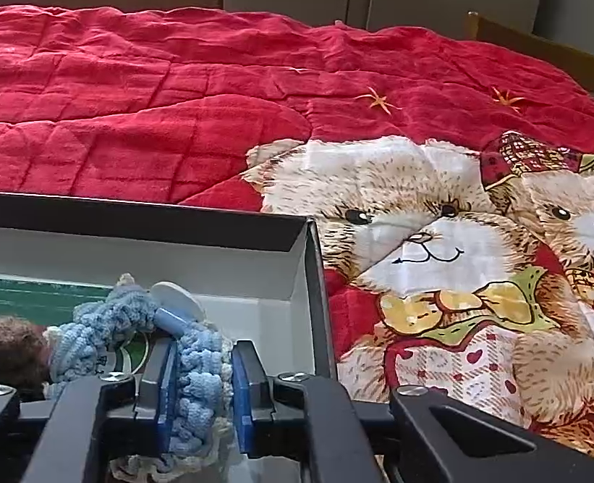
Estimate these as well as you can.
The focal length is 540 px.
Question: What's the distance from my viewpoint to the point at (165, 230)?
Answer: 19.1 cm.

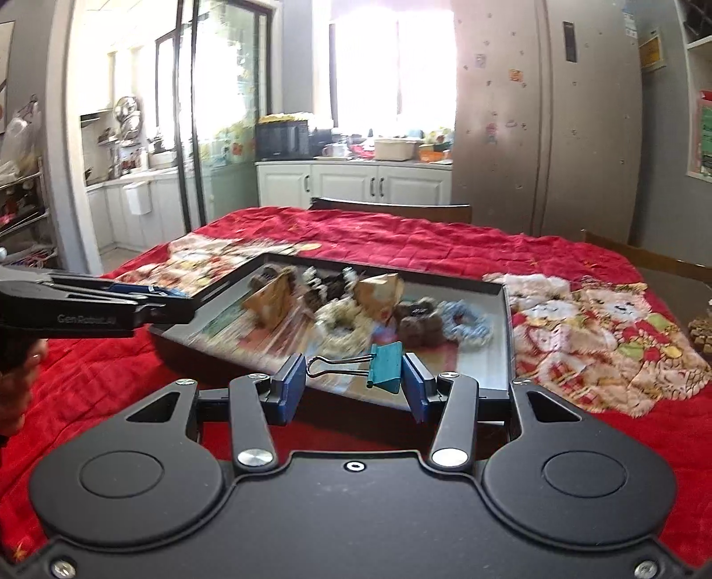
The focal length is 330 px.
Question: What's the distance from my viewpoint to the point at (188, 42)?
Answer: 146.4 cm.

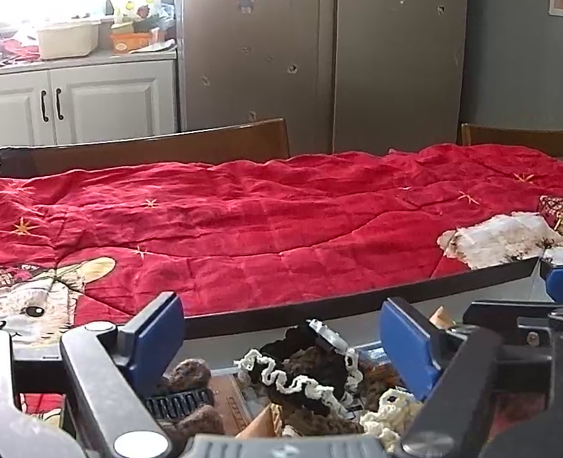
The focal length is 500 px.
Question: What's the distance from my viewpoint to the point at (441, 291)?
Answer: 31.4 cm.

